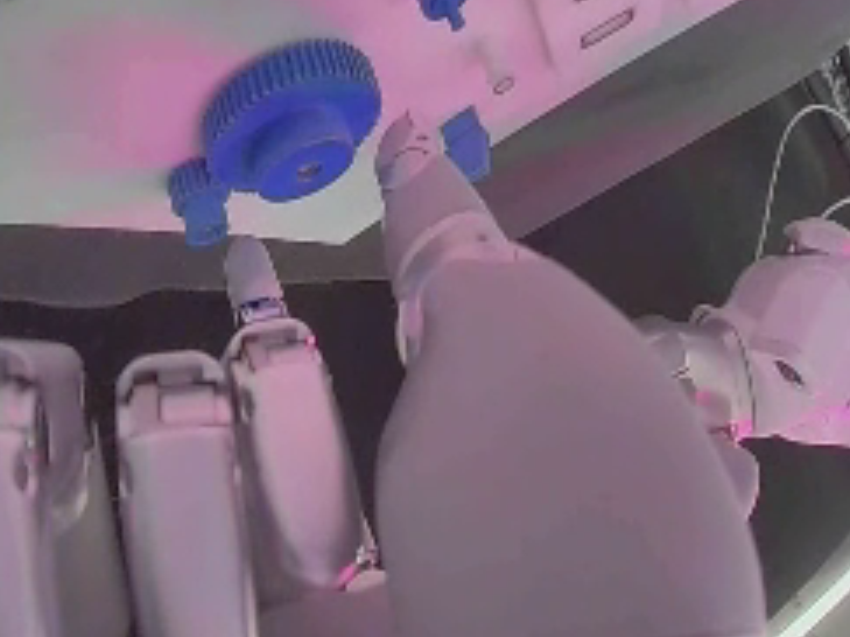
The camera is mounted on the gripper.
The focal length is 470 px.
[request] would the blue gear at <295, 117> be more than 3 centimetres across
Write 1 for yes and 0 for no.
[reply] 1
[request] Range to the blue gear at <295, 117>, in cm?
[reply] Roughly 13.6 centimetres
